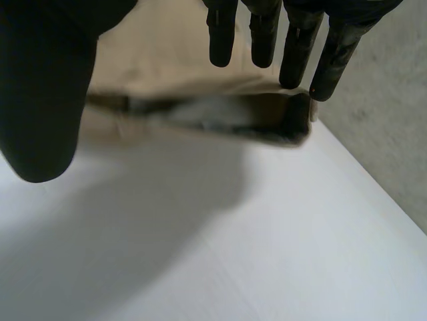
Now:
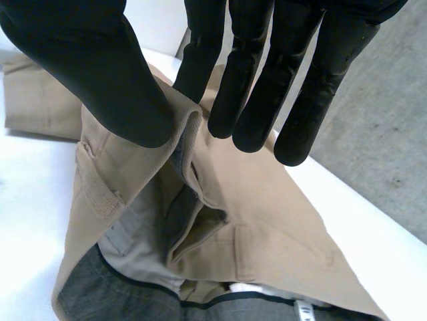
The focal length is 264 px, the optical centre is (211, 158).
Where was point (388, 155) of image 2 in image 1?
[360, 86]
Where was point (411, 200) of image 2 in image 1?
[370, 134]
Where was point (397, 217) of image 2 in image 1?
[354, 149]
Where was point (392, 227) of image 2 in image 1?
[346, 157]
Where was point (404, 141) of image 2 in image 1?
[379, 72]
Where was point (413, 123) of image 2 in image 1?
[392, 52]
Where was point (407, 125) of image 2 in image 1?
[386, 54]
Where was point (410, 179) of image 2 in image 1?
[375, 113]
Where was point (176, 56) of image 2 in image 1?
out of view
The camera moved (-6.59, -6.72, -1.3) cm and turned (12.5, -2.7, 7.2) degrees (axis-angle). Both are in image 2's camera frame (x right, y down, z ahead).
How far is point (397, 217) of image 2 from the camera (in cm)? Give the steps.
Match in image 1: (354, 149)
Lens distortion: small
Without the rotation = (354, 149) rotated by (-12.5, 2.7, -7.2) degrees = (373, 188)
Shift in y = 188 - 217 = -29 px
Pixels from centre = 188 - 158 = 30 px
Depth = (focal length · move down - pixels from centre · move ahead) / shift = (264 · (-6.72) - 30 · (-1.3)) / (-29) = (-1774.08 - (-39)) / (-29) = -1735.08 / (-29) = 59.8 cm
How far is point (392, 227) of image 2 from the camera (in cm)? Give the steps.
Match in image 1: (346, 157)
Lens distortion: small
Without the rotation = (346, 157) rotated by (-12.5, 2.7, -7.2) degrees = (367, 197)
Shift in y = 197 - 227 = -30 px
Pixels from centre = 197 - 158 = 39 px
Depth = (focal length · move down - pixels from centre · move ahead) / shift = (264 · (-6.72) - 39 · (-1.3)) / (-30) = (-1774.08 - (-50.7)) / (-30) = -1723.38 / (-30) = 57.4 cm
